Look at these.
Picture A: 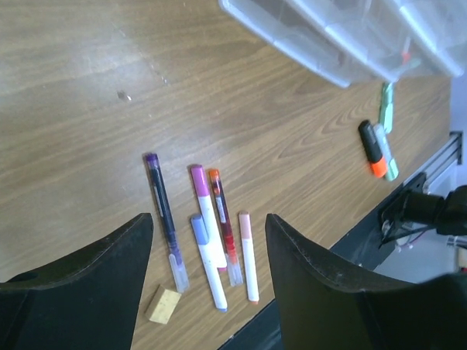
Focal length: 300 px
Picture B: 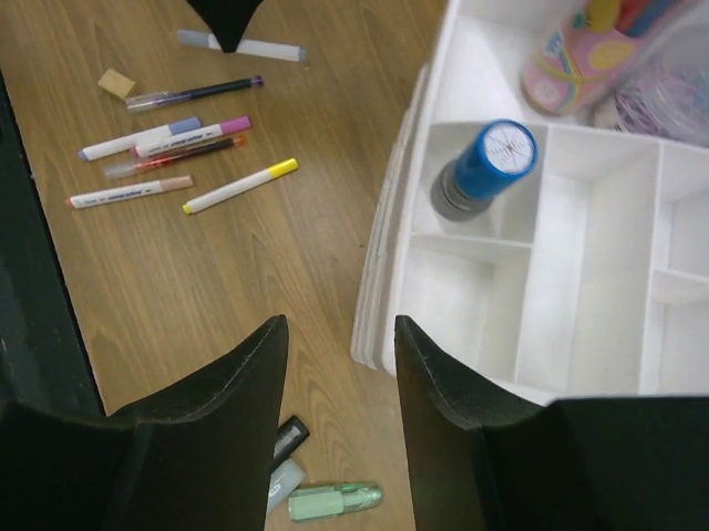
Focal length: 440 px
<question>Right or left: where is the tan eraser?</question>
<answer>Left</answer>
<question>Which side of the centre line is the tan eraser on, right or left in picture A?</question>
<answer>Left</answer>
